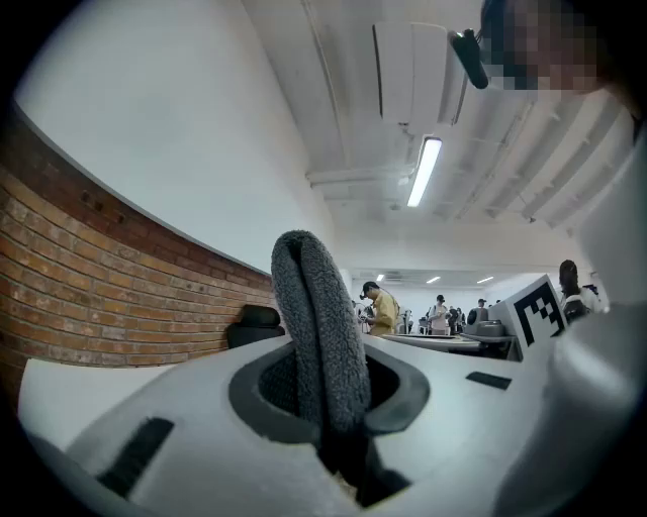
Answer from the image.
Tell me the distance from the viewpoint to the point at 450,232. Use meters. Number only. 2.97
Tell me the distance between the camera and the point at 375,228. Use meters. Number only. 3.36
From where this photo was taken, how far away is the point at 269,267? Use meters. Number only. 1.22
Compute the depth of the point at 227,201 in camera coordinates. Use meters. Number only. 0.77
How much is the distance from the point at 402,240 to the point at 269,267? Use meters. Number only. 2.97
Depth to the point at 457,214, please. Use meters. Number only. 2.77
What's the depth to the point at 402,240? Use meters. Number only. 3.17
